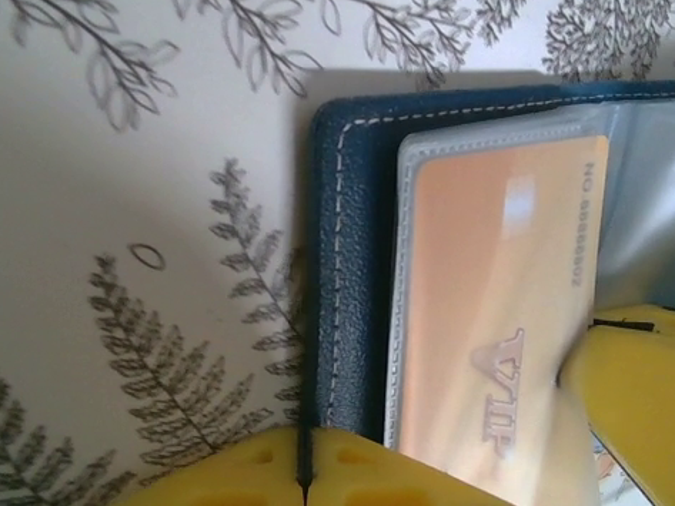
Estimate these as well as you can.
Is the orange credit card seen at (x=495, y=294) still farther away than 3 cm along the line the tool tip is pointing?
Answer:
No
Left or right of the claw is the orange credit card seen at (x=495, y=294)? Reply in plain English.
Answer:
Easy: right.
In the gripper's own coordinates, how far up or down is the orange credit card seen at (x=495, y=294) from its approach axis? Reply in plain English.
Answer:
About 2.2 cm up.
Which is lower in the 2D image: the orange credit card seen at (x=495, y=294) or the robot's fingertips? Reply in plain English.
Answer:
The robot's fingertips are lower in the 2D image.
